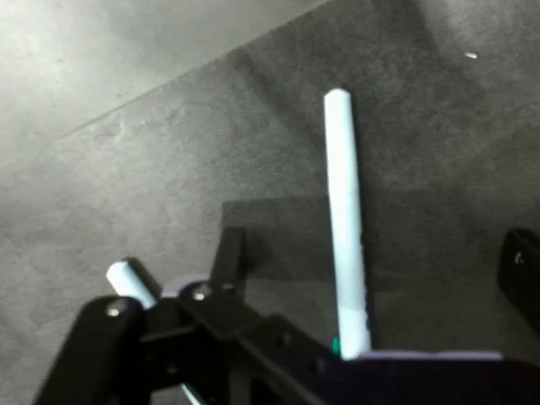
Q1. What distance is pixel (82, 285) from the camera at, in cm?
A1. It's about 17.8 cm away.

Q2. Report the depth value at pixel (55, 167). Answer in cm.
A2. Approximately 16.6 cm.

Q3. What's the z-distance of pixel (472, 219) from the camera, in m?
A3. Close to 0.159 m.

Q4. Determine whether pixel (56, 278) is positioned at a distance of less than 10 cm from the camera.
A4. No.

